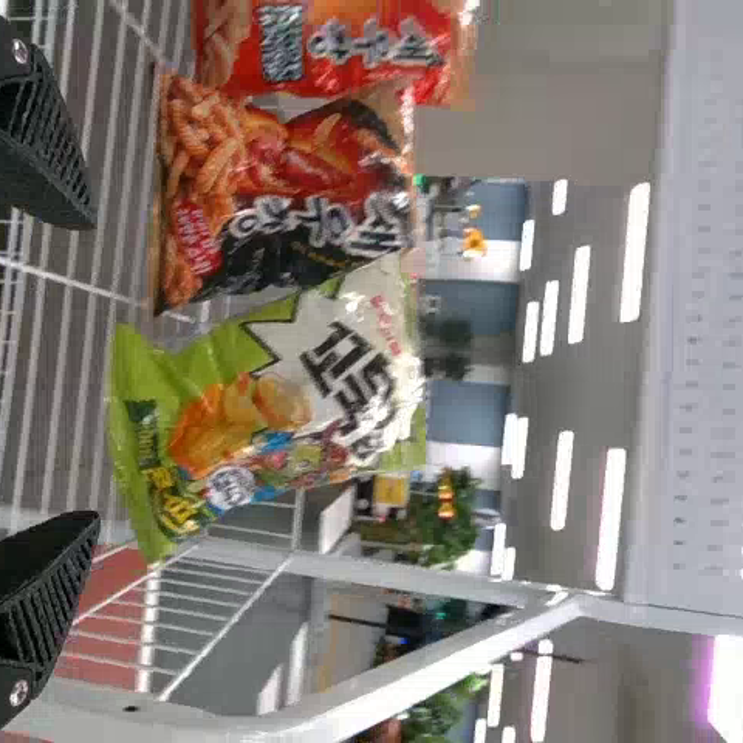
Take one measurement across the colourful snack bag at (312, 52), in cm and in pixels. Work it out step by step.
Real size ≈ 20.2 cm
Endpoints: (197, 52), (471, 52)
Size in the image = 471 - 197 = 274 px
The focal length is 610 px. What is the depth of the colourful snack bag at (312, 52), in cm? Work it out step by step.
Distance from the camera = focal length · real size / size in the image = 610 · 20.2 / 274 = 45.0 cm
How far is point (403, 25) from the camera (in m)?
0.43
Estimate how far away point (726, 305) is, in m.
0.43
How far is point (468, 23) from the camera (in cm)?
44.0
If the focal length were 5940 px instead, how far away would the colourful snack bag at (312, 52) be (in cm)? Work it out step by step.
Distance from the camera = focal length · real size / size in the image = 5940 · 20.2 / 274 = 437.9 cm
